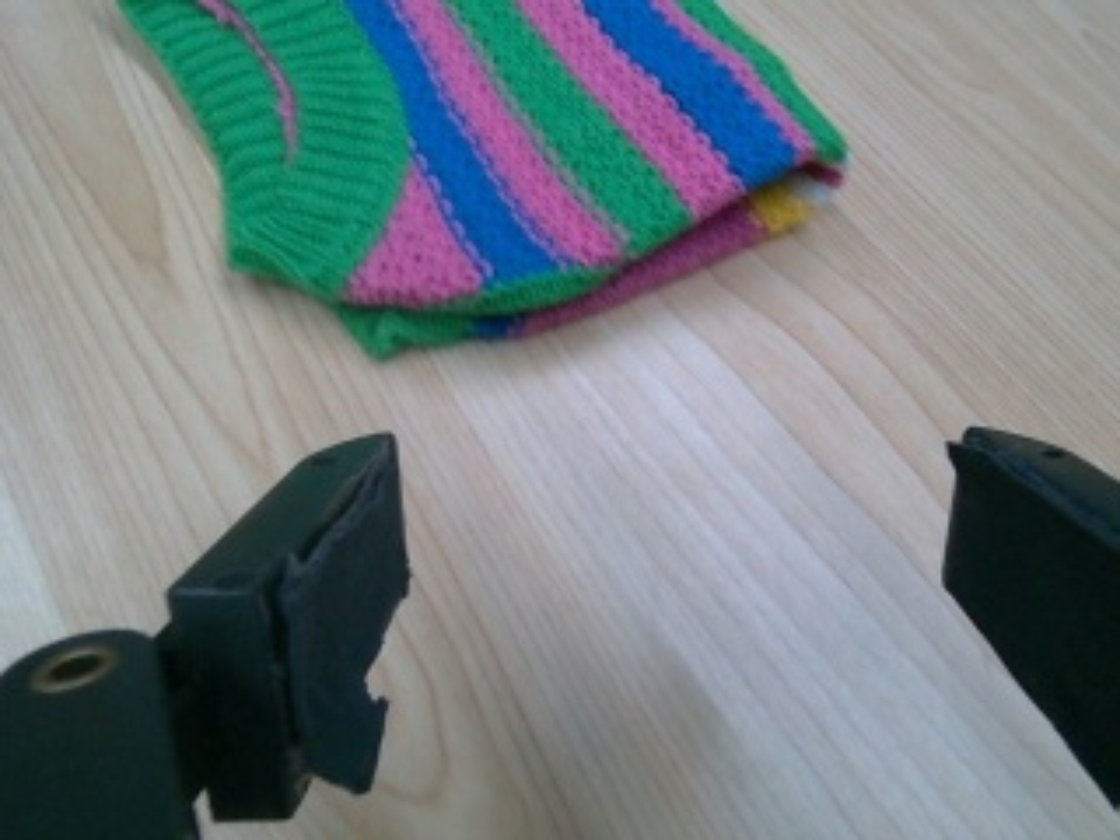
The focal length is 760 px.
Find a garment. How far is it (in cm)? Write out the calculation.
Location: (498, 159)
Edges: (222, 178), (838, 178)
Size in the image = 838 − 222 = 616 px
Real size ≈ 14.4 cm
Distance = focal length × real size ÷ size in the image = 760 × 14.4 ÷ 616 = 17.8 cm
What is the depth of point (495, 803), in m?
0.125
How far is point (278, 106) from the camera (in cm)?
17.1
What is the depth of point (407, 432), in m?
0.151
